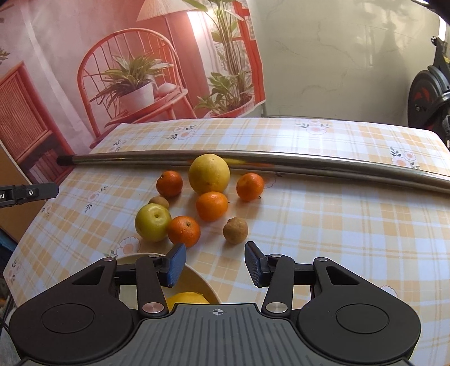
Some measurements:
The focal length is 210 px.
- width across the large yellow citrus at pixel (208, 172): 2.1 in
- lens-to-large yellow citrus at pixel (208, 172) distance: 10.1 in
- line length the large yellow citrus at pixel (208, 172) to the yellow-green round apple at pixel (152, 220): 3.5 in
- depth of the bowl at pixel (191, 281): 7.6 in
